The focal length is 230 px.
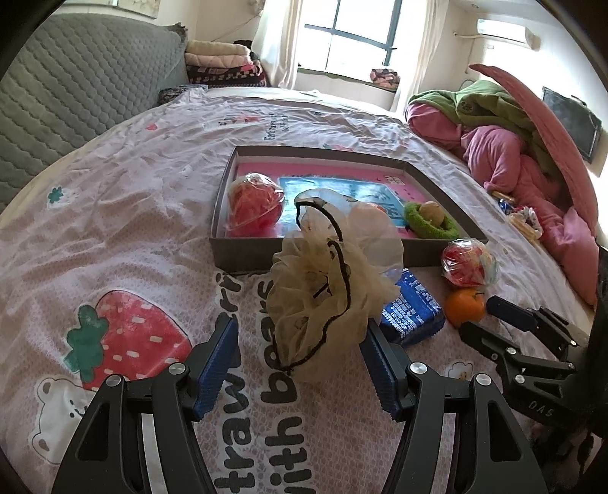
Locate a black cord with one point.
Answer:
(347,292)

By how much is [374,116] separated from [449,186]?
1.803 ft

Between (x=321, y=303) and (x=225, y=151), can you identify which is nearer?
(x=321, y=303)

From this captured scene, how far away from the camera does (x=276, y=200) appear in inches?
7.49

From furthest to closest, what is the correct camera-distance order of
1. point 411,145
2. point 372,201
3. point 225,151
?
point 411,145 > point 225,151 > point 372,201

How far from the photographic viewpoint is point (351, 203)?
129mm

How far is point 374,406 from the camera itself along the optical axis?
12.3 cm

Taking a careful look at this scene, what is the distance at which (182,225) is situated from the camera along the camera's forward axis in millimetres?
218

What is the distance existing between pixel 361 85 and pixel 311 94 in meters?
1.643

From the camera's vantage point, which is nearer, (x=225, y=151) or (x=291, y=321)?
(x=291, y=321)

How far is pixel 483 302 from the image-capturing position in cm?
15.7

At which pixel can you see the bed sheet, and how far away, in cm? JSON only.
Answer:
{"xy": [125, 213], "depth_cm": 21.0}

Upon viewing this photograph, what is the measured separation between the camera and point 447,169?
1.628ft

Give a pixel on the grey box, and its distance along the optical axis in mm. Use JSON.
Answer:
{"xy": [251, 253], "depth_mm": 173}

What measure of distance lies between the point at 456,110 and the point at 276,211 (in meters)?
0.996

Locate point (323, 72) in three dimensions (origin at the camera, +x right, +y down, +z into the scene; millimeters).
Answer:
(281, -2248, 2133)

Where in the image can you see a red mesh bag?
(255, 205)

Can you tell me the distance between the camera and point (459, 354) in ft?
0.489

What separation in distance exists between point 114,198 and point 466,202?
0.614 m

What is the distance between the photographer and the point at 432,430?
44mm

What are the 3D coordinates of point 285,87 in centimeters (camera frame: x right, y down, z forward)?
(-16.0, -185.7, 202.1)
